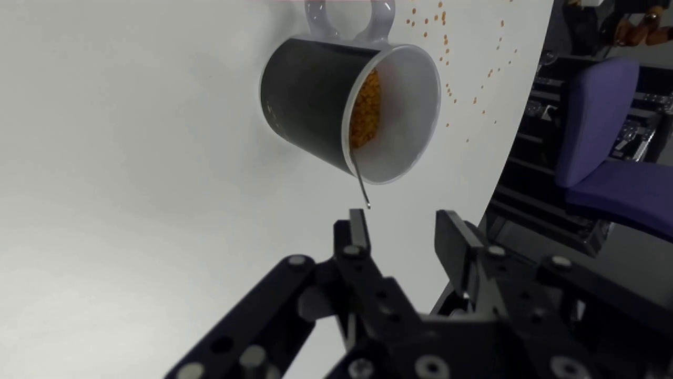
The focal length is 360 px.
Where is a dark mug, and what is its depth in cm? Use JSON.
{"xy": [318, 67], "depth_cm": 22.3}
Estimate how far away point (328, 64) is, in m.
0.218
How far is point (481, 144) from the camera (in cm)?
52.5
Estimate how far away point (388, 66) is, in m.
0.251
